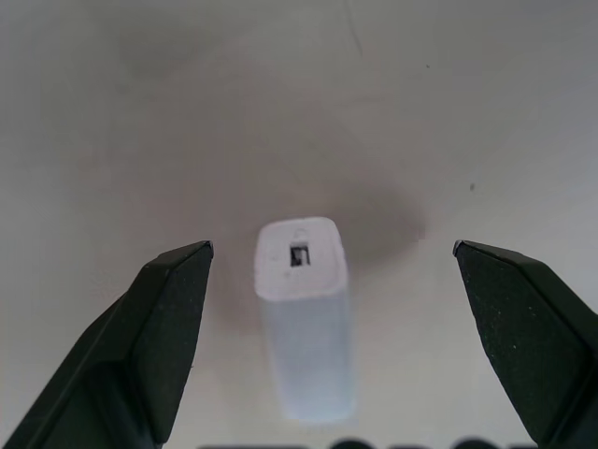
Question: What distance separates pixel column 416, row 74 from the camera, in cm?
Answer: Around 9.9 cm

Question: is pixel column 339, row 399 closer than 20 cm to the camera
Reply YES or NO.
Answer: YES

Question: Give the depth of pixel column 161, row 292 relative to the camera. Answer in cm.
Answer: Around 6.9 cm

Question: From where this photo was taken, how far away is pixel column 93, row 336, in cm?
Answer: Around 6.2 cm

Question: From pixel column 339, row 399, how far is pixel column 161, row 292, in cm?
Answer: Around 5.8 cm

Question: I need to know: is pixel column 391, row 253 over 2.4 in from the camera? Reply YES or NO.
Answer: YES

